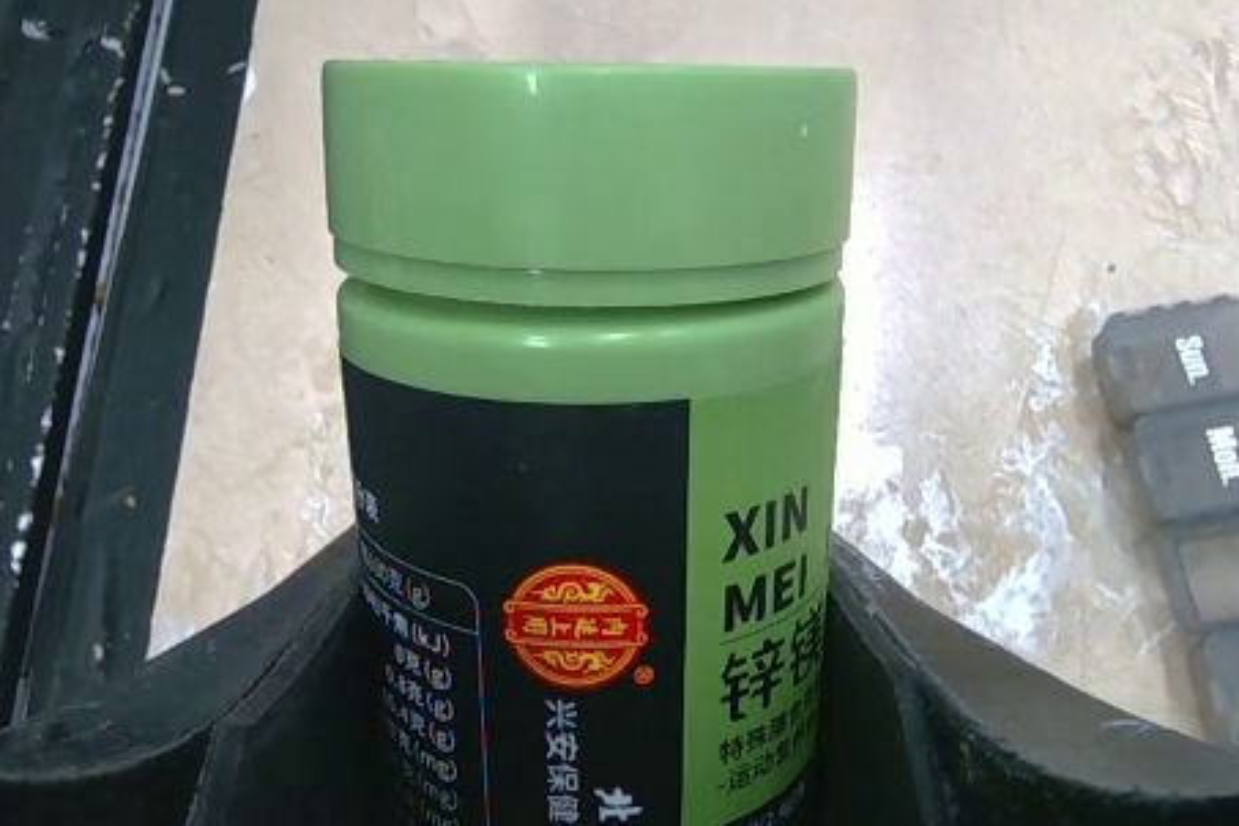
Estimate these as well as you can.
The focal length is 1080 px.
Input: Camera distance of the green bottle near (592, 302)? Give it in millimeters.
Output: 85 millimeters
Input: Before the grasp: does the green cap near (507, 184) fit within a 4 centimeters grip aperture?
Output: Yes
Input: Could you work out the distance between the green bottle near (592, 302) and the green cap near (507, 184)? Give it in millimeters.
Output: 11 millimeters
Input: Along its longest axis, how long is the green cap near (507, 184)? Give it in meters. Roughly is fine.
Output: 0.05 meters
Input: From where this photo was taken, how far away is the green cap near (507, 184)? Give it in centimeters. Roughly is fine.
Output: 8 centimeters
